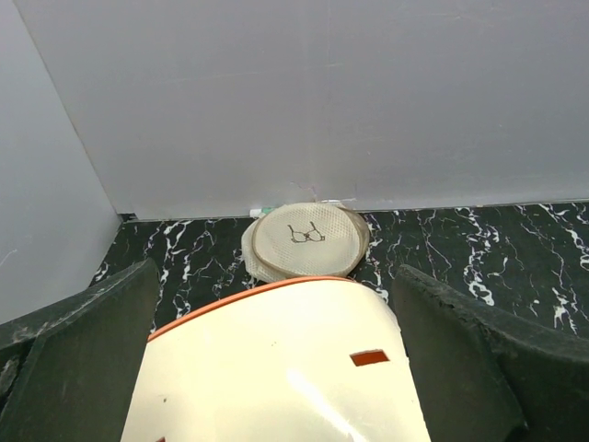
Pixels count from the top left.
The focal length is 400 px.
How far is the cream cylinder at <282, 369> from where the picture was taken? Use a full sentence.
From the look of it, the cream cylinder at <282, 369> is 0.19 metres from the camera.
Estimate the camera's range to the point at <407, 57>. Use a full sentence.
In camera coordinates, the point at <407, 57> has a depth of 0.55 metres.
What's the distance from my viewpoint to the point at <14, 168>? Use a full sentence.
The depth of the point at <14, 168> is 0.50 metres.
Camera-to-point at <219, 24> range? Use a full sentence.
The distance from the camera to the point at <219, 24> is 0.53 metres.
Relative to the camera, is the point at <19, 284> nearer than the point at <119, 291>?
no
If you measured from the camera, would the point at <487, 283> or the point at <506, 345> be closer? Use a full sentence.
In the depth comparison of the point at <487, 283> and the point at <506, 345>, the closer one is the point at <506, 345>.
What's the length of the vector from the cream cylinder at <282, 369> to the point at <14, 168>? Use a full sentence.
A string stretched from the cream cylinder at <282, 369> to the point at <14, 168> would measure 0.50 metres.
